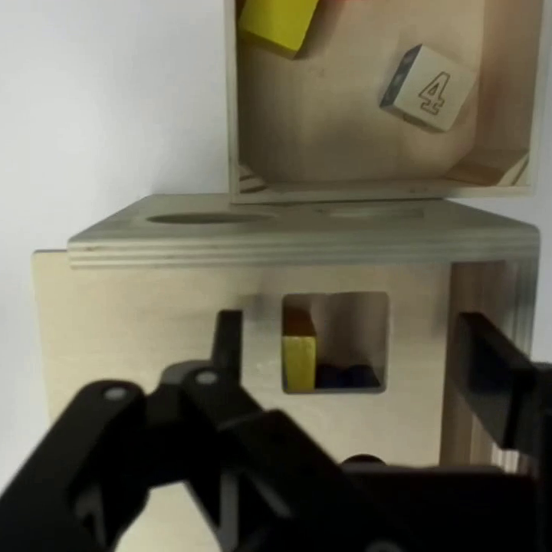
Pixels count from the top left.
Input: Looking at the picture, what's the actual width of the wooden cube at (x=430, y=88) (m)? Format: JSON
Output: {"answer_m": 0.037}
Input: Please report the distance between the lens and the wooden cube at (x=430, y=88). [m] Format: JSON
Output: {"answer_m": 0.267}
